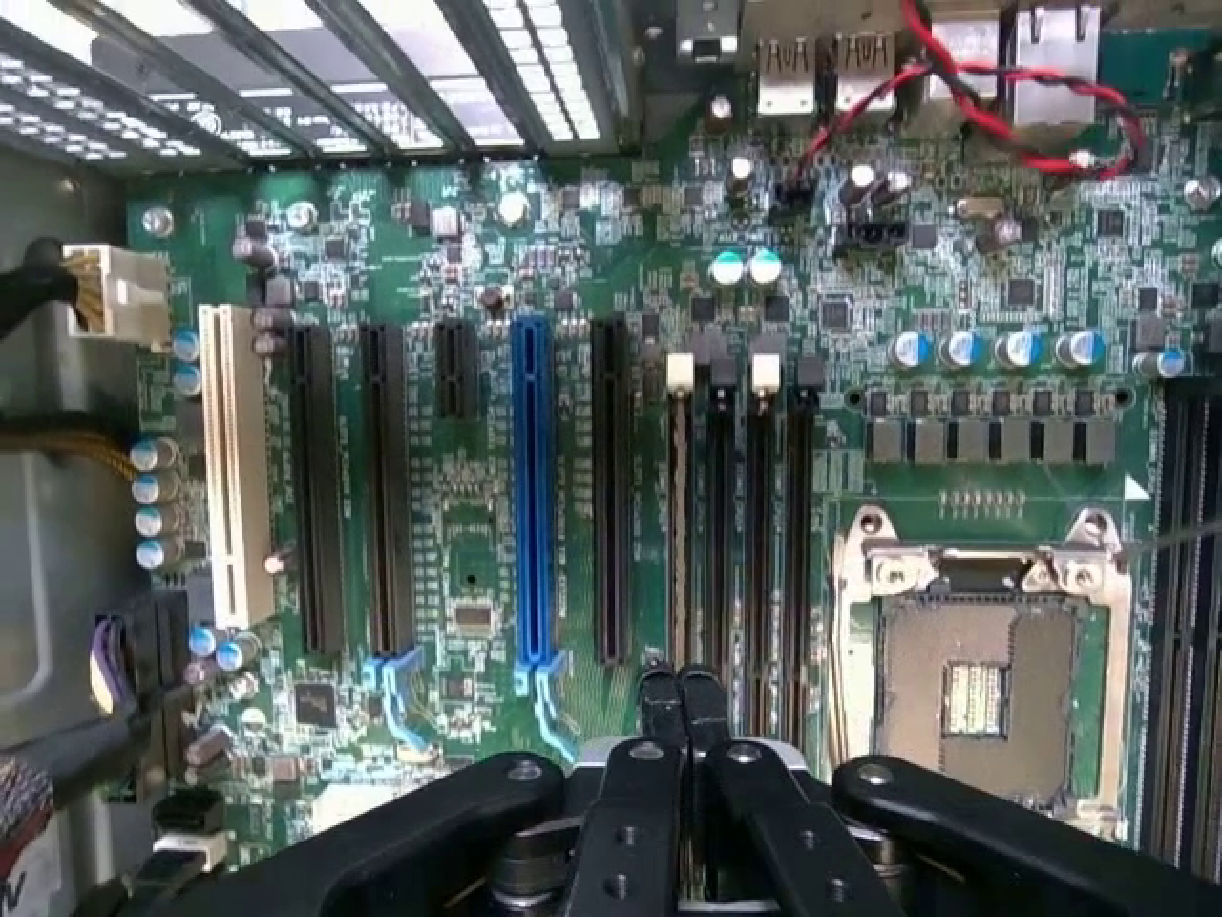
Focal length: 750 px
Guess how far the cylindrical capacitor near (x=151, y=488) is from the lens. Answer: 0.206 m
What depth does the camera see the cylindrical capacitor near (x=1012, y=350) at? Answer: 0.182 m
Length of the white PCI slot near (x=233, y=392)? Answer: 0.085 m
